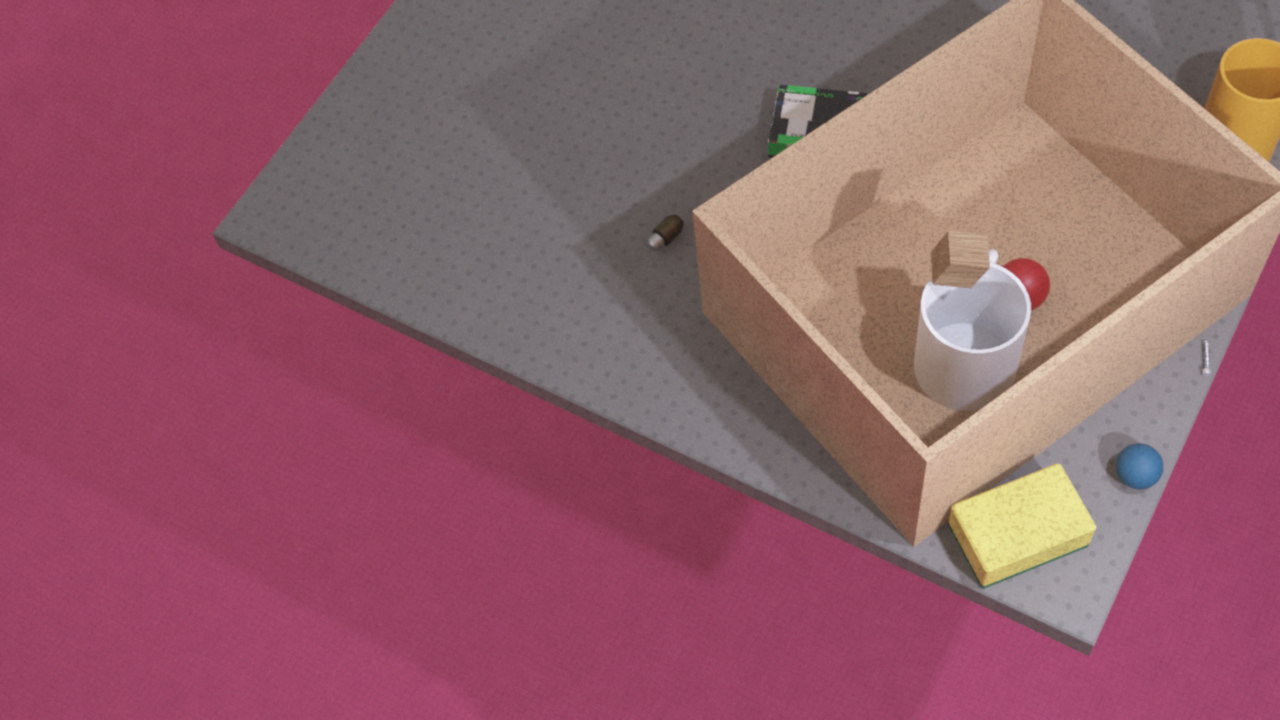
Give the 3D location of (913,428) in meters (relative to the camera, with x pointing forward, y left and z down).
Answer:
(1.447, -0.243, 0.061)

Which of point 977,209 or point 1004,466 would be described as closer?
point 1004,466

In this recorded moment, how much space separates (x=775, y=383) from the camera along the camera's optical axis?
4.796ft

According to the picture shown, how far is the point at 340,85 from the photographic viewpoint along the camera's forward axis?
1.699 m

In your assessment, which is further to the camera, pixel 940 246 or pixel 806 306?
pixel 806 306

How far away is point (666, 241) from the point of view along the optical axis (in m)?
1.556

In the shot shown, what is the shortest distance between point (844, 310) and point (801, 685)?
3.009 ft

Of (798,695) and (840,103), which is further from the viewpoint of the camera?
(798,695)

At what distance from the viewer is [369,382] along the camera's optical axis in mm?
2578

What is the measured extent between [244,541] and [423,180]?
1.022 m

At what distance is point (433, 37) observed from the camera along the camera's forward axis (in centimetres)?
172.0

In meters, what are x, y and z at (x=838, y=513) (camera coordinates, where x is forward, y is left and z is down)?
(1.417, -0.173, 0.134)

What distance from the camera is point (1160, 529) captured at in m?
2.343

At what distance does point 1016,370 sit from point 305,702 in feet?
4.262

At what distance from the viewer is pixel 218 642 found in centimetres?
238.6

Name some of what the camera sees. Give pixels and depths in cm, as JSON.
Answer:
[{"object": "plug", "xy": [665, 232], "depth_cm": 155.1}, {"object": "ball", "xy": [1139, 466], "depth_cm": 137.3}]

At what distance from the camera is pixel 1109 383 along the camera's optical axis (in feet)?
4.611

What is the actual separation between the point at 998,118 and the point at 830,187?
22.7 centimetres
